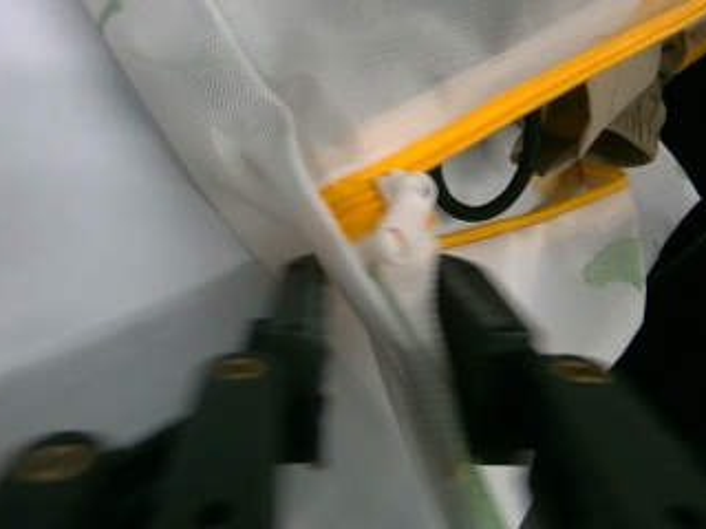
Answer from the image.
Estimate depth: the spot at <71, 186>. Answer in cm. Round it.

The camera is 9 centimeters from the spot at <71, 186>.

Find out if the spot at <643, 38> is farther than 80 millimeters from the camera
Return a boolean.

true

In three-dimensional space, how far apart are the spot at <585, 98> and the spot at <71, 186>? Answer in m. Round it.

I'd say 0.15 meters.

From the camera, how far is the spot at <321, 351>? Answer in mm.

Around 80 millimeters.

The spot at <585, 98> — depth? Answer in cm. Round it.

Roughly 15 centimeters.

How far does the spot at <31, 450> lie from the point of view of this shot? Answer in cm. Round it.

6 centimeters from the camera.

